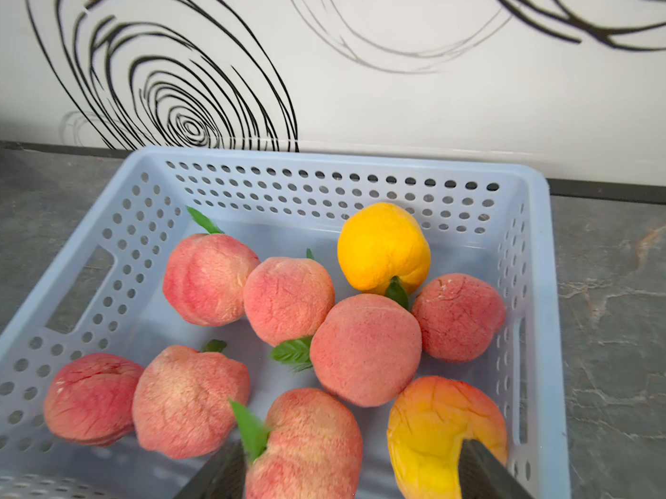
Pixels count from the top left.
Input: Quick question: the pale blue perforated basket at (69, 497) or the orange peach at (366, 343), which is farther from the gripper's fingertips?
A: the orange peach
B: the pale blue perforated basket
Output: B
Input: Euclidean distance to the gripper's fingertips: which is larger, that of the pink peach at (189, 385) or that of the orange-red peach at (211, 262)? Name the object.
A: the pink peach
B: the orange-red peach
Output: B
